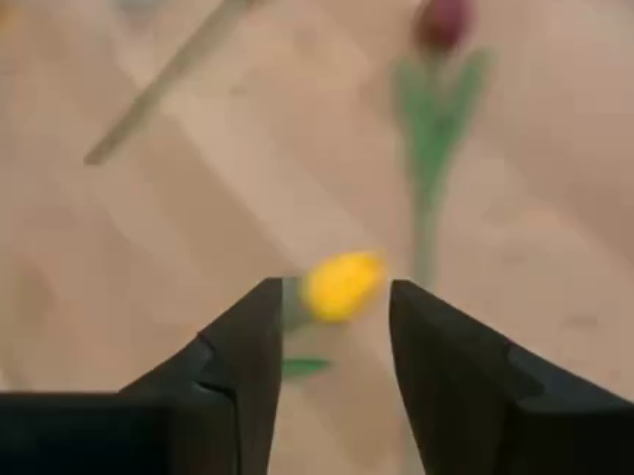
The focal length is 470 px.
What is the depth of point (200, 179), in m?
0.334
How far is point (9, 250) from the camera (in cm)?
34.4
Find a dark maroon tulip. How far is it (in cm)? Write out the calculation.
Position in the image: (444, 15)
Edge pixels: (421, 7), (471, 17)
Apparent size = √((471 − 421)² + (17 − 7)²) = 51 px
Real size ≈ 3.3 cm
Distance from the camera = focal length × real size / apparent size = 470 × 3.3 / 51 = 30.4 cm
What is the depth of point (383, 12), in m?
0.346
